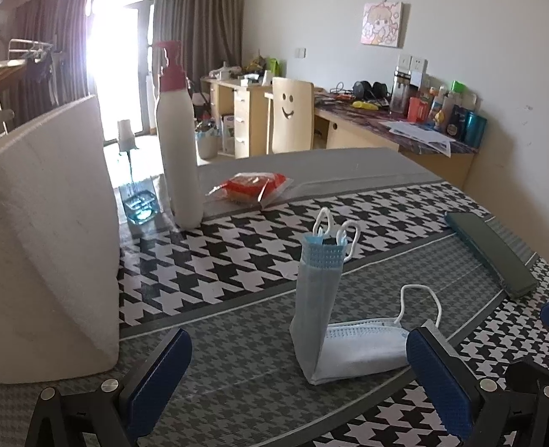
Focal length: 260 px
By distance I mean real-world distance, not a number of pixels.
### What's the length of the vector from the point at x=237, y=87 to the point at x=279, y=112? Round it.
77 cm

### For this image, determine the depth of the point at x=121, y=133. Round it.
24 cm

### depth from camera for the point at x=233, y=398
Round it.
14 cm

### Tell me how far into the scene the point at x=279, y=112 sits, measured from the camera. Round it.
117 cm

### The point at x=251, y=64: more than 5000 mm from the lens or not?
no

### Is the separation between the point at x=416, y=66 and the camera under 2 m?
yes

